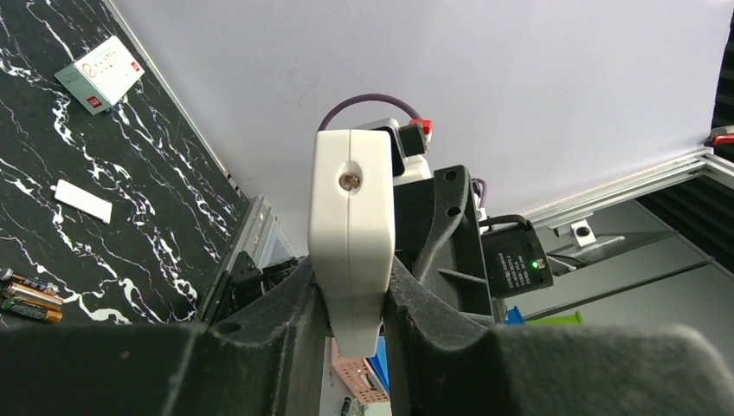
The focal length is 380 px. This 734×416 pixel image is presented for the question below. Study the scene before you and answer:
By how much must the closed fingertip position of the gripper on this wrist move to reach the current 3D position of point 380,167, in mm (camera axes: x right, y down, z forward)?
(7, -28, -62)

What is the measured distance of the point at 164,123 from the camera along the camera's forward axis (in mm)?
588

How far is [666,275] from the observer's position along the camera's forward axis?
2.924 meters

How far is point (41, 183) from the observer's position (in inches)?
14.21

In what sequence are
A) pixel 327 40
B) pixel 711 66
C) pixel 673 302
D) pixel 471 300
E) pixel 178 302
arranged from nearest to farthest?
1. pixel 471 300
2. pixel 178 302
3. pixel 327 40
4. pixel 711 66
5. pixel 673 302

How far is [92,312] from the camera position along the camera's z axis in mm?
363

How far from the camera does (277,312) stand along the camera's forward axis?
0.272 feet

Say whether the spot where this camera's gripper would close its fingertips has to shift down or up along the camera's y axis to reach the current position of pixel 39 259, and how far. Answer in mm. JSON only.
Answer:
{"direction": "down", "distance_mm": 26}

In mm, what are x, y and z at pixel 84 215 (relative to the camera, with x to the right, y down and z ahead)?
(-293, 4, 394)

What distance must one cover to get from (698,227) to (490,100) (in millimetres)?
3401

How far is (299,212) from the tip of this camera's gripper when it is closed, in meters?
0.720

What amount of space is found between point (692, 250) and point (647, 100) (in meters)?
3.253

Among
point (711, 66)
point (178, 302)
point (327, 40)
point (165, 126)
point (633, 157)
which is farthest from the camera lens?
point (633, 157)

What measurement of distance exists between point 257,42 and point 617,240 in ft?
2.690

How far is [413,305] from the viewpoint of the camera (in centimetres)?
8.8

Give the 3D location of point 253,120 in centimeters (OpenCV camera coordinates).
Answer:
(-20.9, -17.8, 72.8)

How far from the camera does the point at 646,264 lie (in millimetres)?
3108

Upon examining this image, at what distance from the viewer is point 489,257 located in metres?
0.295

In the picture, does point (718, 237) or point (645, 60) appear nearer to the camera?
point (645, 60)

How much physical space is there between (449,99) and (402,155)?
488 millimetres

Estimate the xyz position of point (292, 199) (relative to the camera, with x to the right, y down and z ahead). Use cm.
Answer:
(-15.2, -2.6, 83.7)

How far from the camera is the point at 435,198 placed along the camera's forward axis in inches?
9.15

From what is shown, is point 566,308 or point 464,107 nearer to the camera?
point 464,107

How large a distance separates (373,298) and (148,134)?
552 mm

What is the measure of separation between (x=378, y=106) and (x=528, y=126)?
310mm

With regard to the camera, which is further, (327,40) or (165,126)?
(327,40)

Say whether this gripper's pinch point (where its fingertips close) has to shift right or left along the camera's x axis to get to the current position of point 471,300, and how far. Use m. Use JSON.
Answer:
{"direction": "right", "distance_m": 0.065}
